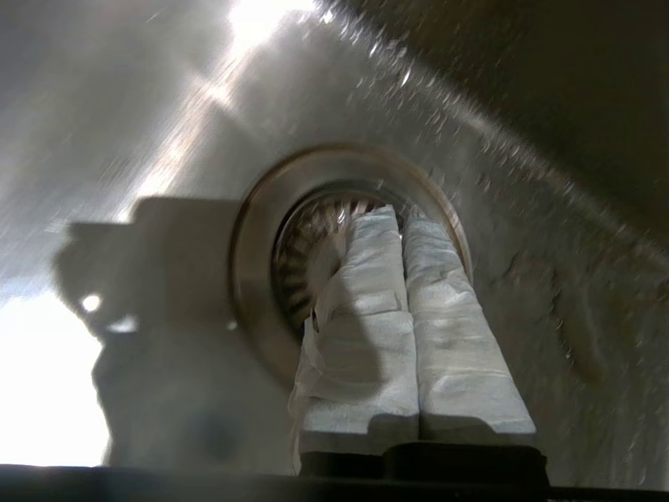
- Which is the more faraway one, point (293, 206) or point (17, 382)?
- Point (293, 206)
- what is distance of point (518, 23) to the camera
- Roughly 7.5 inches
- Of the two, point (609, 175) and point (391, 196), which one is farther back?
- Point (609, 175)
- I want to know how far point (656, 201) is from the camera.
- Roughly 10.1 inches
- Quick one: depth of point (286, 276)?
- Roughly 7.2 inches
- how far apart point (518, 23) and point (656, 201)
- Roughly 5.8 inches
